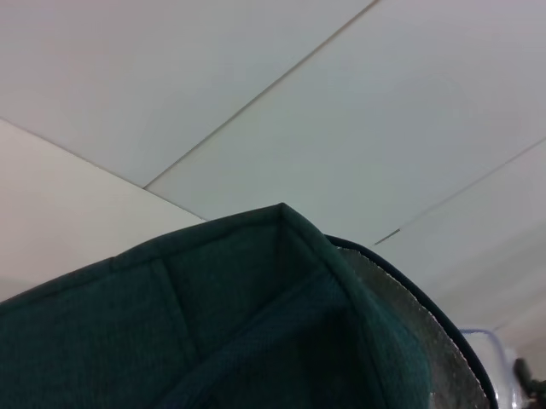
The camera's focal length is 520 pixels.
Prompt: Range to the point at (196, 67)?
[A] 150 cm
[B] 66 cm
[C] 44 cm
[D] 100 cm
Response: [C] 44 cm

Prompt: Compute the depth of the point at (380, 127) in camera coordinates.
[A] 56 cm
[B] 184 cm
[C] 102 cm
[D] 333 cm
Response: [A] 56 cm

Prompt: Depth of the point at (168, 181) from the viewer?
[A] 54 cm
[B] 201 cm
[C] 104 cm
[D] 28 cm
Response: [A] 54 cm

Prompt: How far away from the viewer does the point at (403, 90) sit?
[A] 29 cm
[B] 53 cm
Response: [B] 53 cm

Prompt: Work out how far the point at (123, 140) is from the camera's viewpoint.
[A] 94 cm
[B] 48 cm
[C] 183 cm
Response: [B] 48 cm

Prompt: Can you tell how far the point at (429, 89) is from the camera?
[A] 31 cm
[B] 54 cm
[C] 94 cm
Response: [B] 54 cm

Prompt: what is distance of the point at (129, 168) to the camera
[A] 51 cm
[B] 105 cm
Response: [A] 51 cm

